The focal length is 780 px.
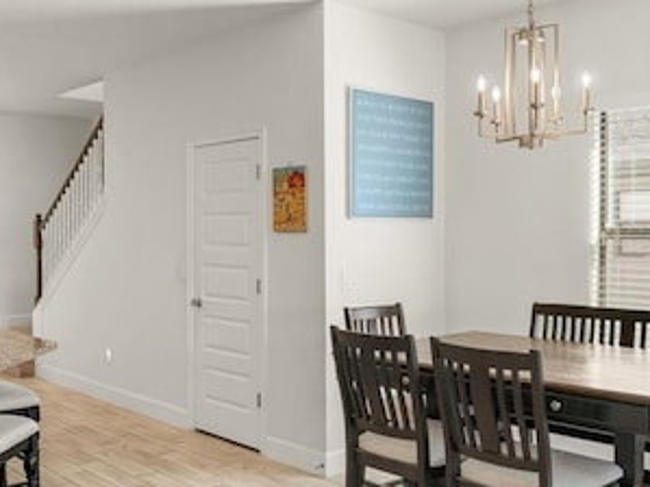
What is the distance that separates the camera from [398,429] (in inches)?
113

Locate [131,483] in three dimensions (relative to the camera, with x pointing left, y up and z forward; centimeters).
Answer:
(109, -135, 435)

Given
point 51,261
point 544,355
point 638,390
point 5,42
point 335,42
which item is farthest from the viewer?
point 51,261

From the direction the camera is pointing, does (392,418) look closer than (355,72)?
Yes

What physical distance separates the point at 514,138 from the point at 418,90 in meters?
2.05

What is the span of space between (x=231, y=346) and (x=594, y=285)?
7.56 ft

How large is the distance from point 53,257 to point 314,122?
13.7 ft

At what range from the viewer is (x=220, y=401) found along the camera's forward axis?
5286 mm

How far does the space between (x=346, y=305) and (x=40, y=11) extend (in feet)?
8.38

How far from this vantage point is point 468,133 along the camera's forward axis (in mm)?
5098

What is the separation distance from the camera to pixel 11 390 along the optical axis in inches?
148

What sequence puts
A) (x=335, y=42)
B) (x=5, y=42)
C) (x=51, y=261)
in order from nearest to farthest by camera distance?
(x=335, y=42)
(x=5, y=42)
(x=51, y=261)

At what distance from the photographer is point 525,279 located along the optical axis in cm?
483

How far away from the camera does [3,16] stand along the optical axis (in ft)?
15.4

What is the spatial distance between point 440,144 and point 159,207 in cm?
213

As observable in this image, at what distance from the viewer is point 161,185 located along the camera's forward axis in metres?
5.79

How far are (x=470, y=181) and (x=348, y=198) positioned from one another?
953mm

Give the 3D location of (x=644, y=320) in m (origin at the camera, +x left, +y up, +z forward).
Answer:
(-1.47, -0.36, 3.69)

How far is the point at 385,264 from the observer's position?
4.86 m

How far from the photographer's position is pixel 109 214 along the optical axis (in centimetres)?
636

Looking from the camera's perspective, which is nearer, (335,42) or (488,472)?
(488,472)

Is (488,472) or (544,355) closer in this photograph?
(488,472)

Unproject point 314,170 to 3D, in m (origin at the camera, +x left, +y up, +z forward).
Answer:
(0.07, 0.43, 4.56)
